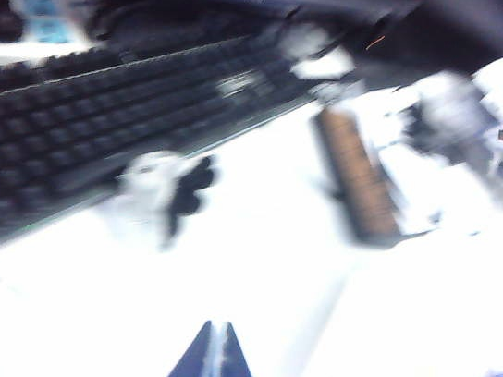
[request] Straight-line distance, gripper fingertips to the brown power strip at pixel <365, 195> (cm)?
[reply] 42.1
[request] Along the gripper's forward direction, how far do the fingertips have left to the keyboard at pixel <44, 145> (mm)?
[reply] 230
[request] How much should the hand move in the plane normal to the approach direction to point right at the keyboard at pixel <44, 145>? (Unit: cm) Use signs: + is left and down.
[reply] [+16.2, +7.2]
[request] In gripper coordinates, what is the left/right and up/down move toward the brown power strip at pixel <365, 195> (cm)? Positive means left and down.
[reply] [-13.1, +19.6]
